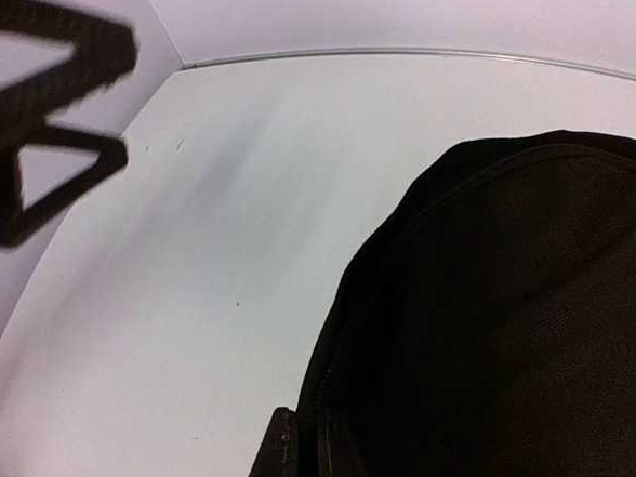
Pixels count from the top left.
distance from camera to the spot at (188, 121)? The camera is 491 millimetres from the spot at (188, 121).
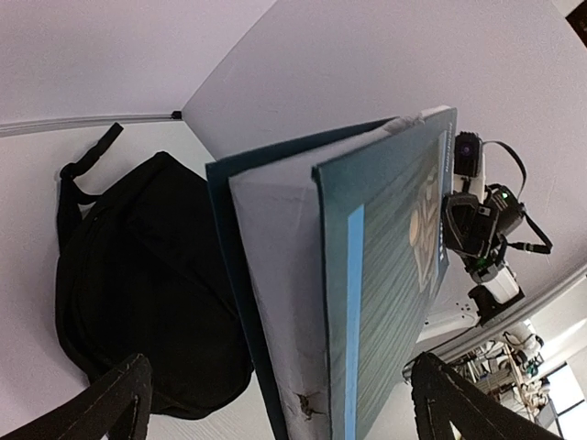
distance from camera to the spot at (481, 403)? The camera is 58 millimetres from the spot at (481, 403).
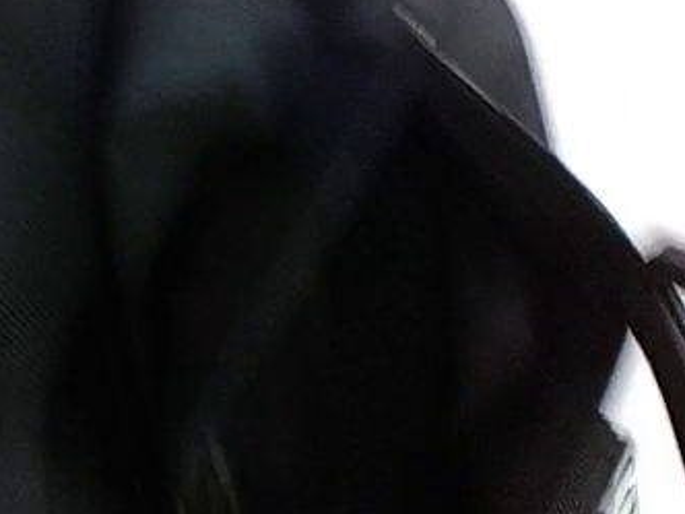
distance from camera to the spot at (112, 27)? The camera is 117 millimetres from the spot at (112, 27).
